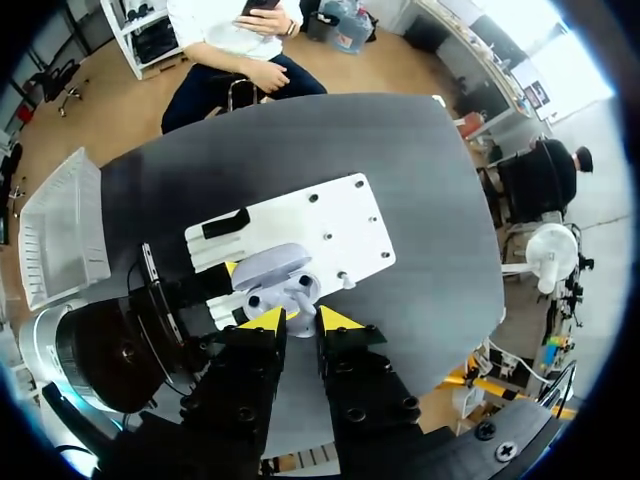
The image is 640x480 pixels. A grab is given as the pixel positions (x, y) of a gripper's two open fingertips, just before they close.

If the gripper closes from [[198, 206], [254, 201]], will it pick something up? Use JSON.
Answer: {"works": false, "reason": "misses"}

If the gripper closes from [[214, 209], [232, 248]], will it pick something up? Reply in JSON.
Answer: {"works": true}

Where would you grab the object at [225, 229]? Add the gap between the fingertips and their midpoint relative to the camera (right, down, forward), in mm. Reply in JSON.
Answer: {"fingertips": [[223, 212], [232, 241]], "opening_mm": 43, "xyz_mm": [-110, -9, 278]}

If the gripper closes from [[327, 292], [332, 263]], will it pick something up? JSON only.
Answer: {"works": false, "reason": "misses"}

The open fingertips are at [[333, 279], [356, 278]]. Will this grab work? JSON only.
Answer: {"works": true}

